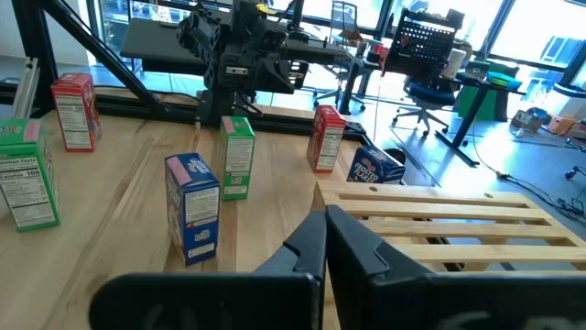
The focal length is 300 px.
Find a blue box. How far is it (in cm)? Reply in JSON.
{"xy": [375, 169], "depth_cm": 45.5}
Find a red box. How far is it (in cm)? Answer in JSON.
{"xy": [74, 93], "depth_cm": 47.5}
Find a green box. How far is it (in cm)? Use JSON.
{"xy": [236, 131], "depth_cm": 44.5}
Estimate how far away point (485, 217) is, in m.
0.293
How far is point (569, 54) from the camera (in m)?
4.171
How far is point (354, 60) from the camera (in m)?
2.518
